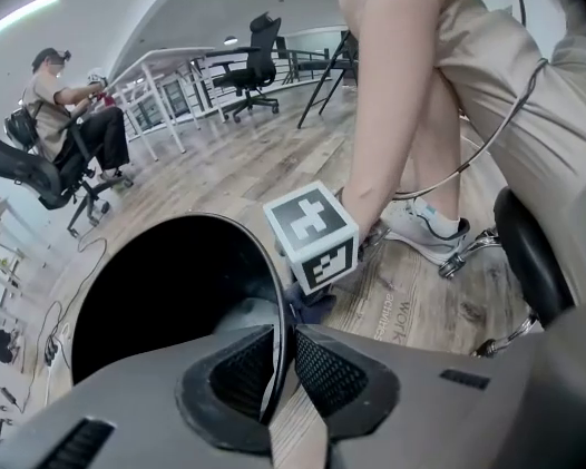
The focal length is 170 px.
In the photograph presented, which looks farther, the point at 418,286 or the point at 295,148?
the point at 295,148

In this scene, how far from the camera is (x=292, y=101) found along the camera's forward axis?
1.73 metres

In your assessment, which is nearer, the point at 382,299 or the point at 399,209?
the point at 382,299

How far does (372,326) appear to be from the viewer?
0.942ft

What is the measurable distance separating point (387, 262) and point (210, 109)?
10.129 feet

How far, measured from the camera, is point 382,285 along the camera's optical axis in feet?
1.11

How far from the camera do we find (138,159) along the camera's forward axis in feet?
4.74

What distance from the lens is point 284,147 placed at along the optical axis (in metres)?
0.84

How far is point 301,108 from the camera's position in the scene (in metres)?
1.43

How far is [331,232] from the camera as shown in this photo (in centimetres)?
13.9

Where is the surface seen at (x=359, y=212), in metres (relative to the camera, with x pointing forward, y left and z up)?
(0.184, -0.075, 0.026)

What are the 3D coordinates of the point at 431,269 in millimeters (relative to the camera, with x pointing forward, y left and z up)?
(343, -339, -80)

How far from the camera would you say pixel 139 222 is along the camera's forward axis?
0.62 metres

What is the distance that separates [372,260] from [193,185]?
32.40 inches

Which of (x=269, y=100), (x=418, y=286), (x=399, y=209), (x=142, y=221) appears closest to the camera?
(x=418, y=286)

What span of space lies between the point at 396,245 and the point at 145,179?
151.3 centimetres

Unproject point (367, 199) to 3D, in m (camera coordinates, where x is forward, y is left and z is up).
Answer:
(0.180, -0.083, 0.039)

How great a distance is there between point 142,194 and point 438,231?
136.7 centimetres

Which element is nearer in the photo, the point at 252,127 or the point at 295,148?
the point at 295,148

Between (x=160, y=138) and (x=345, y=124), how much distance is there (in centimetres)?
255.2

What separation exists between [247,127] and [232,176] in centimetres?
79.6

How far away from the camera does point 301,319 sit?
0.27m

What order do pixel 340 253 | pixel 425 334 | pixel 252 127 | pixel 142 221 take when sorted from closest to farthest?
pixel 340 253, pixel 425 334, pixel 142 221, pixel 252 127
